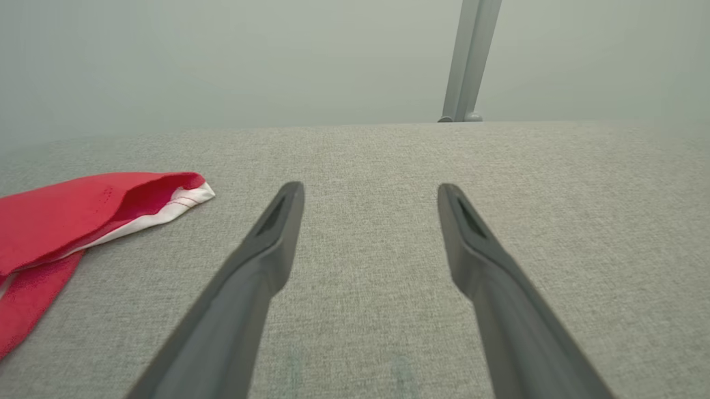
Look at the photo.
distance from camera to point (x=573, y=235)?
0.218 m
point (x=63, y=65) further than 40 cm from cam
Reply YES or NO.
YES
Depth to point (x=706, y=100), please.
0.730 m
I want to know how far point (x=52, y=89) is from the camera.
0.557 m
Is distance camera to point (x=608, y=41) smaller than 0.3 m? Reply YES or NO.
NO
